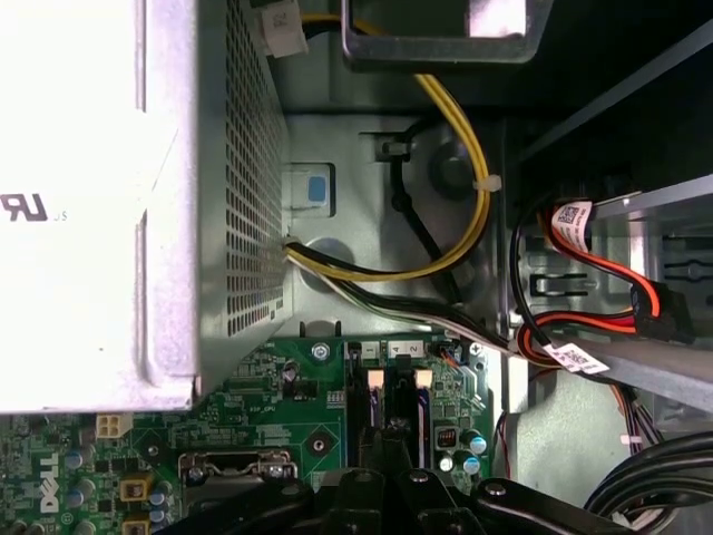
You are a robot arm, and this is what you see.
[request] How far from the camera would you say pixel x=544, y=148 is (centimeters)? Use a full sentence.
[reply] From the lens, pixel x=544, y=148 is about 19cm away.
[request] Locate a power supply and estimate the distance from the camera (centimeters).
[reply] x=101, y=201, 6cm
